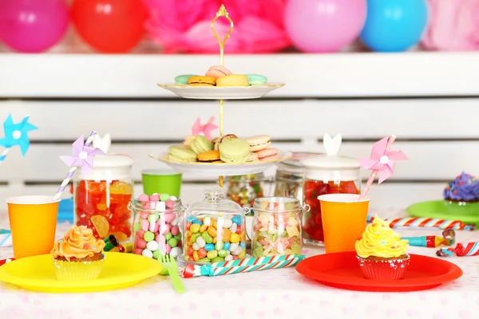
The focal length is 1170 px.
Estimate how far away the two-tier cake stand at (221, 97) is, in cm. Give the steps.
Edges: (210, 22), (279, 159)
Real size ~ 23.5 cm
Size in the image = sqrt((279 - 210)**2 + (159 - 22)**2) = 153 px
Distance = focal length * real size / size in the image = 1170 * 23.5 / 153 = 179.7 cm
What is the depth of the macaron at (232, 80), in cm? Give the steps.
Edges: (216, 80), (248, 80)
Real size ~ 4.9 cm
Size in the image = 248 - 216 = 32 px
Distance = focal length * real size / size in the image = 1170 * 4.9 / 32 = 179.2 cm
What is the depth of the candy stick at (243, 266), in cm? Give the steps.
Edges: (181, 271), (302, 259)
Real size ~ 17.7 cm
Size in the image = sqrt((302 - 181)**2 + (271 - 259)**2) = 122 px
Distance = focal length * real size / size in the image = 1170 * 17.7 / 122 = 169.7 cm
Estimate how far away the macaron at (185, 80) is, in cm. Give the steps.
Edges: (175, 76), (197, 75)
Real size ~ 3.5 cm
Size in the image = sqrt((197 - 175)**2 + (76 - 75)**2) = 22 px
Distance = focal length * real size / size in the image = 1170 * 3.5 / 22 = 186.1 cm
